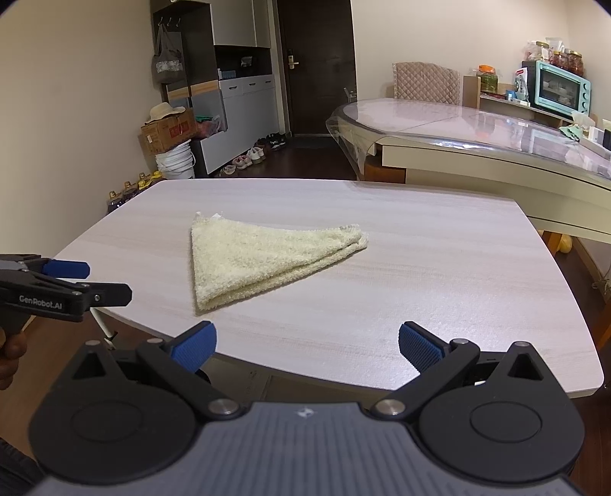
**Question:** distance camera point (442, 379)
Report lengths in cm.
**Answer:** Point (442, 379) sits about 6.5 cm away.

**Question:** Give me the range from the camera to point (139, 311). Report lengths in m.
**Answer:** Looks like 0.272 m.

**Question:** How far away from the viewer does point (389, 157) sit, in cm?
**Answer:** It's about 47.5 cm away.

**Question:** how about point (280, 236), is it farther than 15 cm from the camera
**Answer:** Yes.

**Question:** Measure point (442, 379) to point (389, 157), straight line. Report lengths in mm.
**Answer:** ~477 mm

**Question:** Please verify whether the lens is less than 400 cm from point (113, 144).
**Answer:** Yes.

